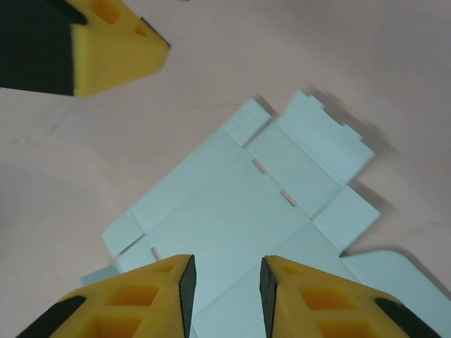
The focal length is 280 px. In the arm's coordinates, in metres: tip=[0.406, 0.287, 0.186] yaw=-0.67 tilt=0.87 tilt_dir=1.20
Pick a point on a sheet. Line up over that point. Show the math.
Sheet: at (232, 204)
Spot straight below the gripper: (290, 270)
Gap right in the image ≈ -0.053 m
Gap up in the image ≈ 0.062 m
Image right, in the arm's axes = (cos(yaw), sin(yaw)) = (cos(-0.67), sin(-0.67)) = (0.784, -0.621)
Image up, in the arm's axes = (-sin(yaw), cos(yaw)) = (0.621, 0.784)
Move = gap right × image right + gap up × image up = -0.053 × (0.784, -0.621) + 0.062 × (0.621, 0.784) = (-0.003, 0.082) m
Target = tip + move = (0.406, 0.287) + (-0.003, 0.082) = (0.403, 0.369) m
Length of the move = √((-0.003)² + 0.082²) = 0.082 m
Lined up before moving (within 0.02 m)? 0.082 ≥ 0.02, so no
